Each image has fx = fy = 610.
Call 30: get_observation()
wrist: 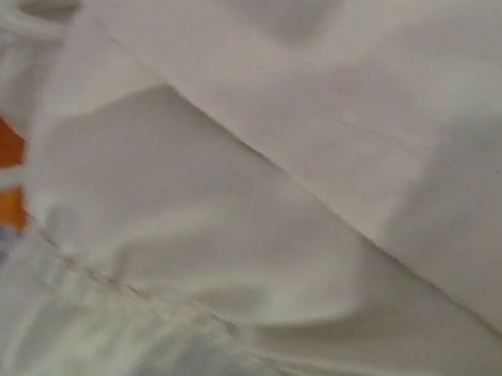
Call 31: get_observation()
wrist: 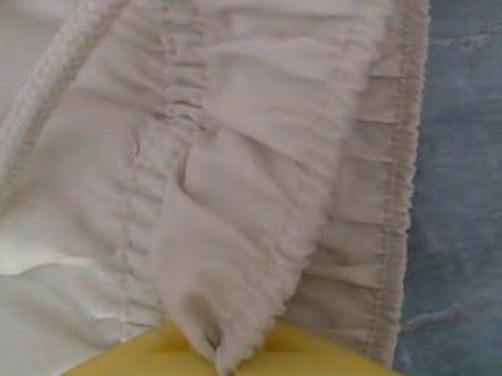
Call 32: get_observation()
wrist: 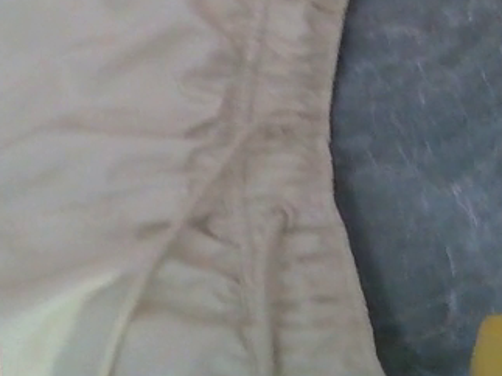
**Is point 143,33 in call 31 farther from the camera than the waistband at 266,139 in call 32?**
no

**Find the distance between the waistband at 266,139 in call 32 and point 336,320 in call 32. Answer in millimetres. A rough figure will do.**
79

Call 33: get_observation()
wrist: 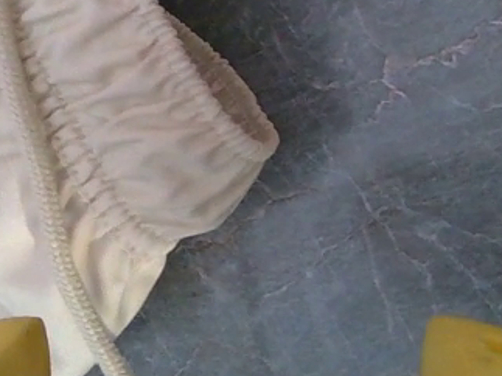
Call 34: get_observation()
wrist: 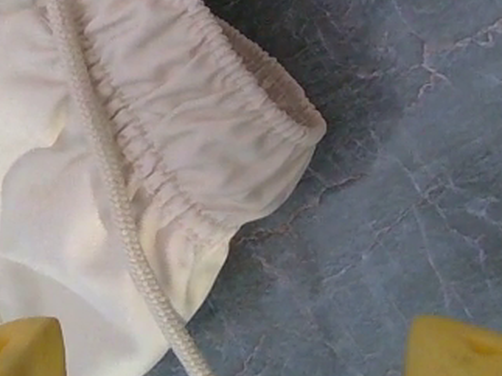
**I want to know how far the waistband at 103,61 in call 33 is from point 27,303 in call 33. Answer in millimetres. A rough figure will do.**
69

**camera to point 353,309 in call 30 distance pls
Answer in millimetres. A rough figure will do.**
126

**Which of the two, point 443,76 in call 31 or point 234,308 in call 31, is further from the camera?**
point 443,76 in call 31

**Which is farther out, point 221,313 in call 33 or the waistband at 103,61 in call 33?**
point 221,313 in call 33

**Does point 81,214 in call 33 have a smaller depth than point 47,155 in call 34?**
yes

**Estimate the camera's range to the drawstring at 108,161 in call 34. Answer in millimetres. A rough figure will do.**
148

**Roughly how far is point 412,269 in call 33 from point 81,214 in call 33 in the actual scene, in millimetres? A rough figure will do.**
79

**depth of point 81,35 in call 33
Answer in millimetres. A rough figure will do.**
129

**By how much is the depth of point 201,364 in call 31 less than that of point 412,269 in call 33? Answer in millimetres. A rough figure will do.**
70

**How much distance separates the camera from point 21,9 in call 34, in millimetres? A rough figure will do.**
159

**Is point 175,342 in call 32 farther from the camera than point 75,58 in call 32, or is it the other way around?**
point 75,58 in call 32

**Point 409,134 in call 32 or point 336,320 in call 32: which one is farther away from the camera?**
point 409,134 in call 32

